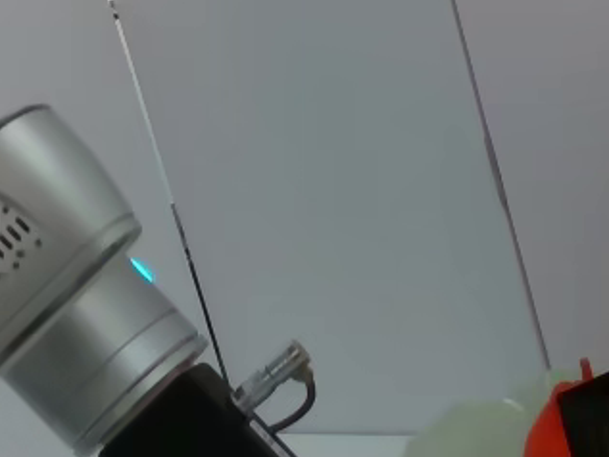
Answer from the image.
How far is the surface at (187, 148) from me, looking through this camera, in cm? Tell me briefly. The depth of the surface at (187, 148) is 104.4 cm.
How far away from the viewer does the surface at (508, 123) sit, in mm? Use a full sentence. In this image, the depth of the surface at (508, 123) is roughly 750 mm.
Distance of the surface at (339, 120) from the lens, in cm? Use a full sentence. Along the camera's viewing axis, the surface at (339, 120) is 87.5 cm out.
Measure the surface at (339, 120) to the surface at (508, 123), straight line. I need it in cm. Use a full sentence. The segment joining the surface at (339, 120) and the surface at (508, 123) has a length of 16.4 cm.
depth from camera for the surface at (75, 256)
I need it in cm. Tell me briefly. The surface at (75, 256) is at a depth of 32.7 cm.
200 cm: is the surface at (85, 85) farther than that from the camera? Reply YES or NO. NO
